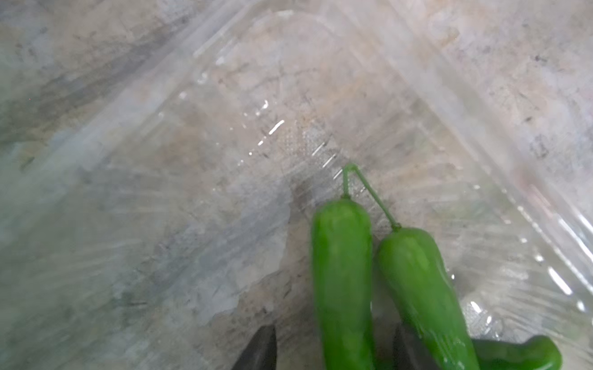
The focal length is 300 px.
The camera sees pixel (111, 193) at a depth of 0.119 metres.
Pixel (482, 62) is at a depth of 0.117 metres.
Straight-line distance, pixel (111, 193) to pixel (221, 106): 0.049 metres.
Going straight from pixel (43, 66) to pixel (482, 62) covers 0.169 metres.
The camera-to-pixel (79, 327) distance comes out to 0.119 metres.
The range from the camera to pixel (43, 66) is 0.120 metres.
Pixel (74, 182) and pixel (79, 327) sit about 0.048 metres from each other.
